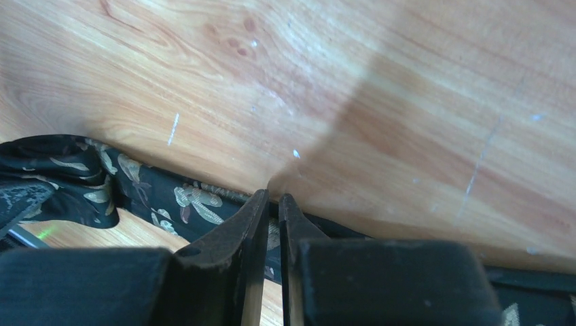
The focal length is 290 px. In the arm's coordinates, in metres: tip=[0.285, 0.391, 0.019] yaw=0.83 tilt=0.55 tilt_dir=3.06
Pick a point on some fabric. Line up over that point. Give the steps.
Fabric: pixel (68, 176)
Where the gripper would land: (276, 192)
Offset right in the picture ≈ -0.124 m
Offset up in the picture ≈ 0.001 m
Picture right, in the arm's axes = (cos(yaw), sin(yaw)) = (cos(0.83), sin(0.83)) = (0.675, 0.738)
Picture up, in the arm's axes = (-sin(yaw), cos(yaw)) = (-0.738, 0.675)
Move = offset right × picture right + offset up × picture up = -0.124 × (0.675, 0.738) + 0.001 × (-0.738, 0.675) = (-0.084, -0.091) m
New position = tip + move = (0.285, 0.391) + (-0.084, -0.091) = (0.201, 0.300) m
Length of the move = √((-0.084)² + (-0.091)²) = 0.124 m
Already lined up (within 0.02 m)? 0.124 ≥ 0.02, so no
